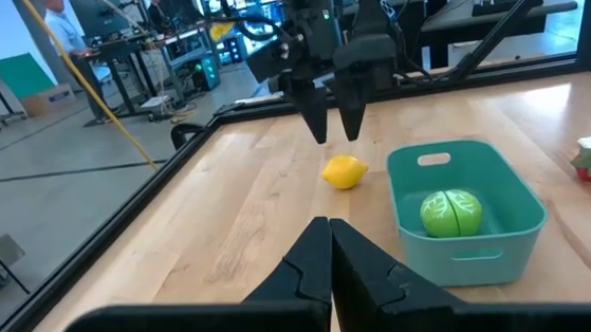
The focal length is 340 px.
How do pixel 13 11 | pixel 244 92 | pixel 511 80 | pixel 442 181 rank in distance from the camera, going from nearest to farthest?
pixel 442 181 < pixel 511 80 < pixel 244 92 < pixel 13 11

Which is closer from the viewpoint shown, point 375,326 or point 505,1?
point 375,326

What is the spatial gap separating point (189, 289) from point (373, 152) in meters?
0.309

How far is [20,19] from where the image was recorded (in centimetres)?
498.3

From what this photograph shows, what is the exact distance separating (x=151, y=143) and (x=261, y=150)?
293.4cm

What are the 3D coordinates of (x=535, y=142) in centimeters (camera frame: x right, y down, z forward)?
(30.9, -3.1, 43.3)

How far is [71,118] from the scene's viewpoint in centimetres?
491.1

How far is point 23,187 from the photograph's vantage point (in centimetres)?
291.5

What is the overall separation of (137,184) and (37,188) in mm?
1056

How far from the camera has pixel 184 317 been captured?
0.117ft

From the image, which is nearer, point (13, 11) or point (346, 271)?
point (346, 271)

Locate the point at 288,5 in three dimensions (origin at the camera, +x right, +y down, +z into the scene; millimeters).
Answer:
(-7, -161, 348)

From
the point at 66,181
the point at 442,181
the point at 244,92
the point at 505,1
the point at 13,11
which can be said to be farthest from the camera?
the point at 13,11

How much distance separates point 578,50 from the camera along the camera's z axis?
598 mm

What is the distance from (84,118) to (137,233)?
5.146 metres

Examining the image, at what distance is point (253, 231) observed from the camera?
1.290 ft

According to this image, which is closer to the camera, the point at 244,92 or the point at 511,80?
the point at 511,80

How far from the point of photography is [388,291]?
62mm

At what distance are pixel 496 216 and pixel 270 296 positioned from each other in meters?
0.324

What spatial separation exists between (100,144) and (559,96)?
388.2 cm

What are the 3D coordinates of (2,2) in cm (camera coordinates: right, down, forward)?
(-404.6, -225.5, 483.5)

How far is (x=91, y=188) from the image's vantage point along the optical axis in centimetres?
260.8

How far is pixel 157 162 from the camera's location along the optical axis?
2784 mm
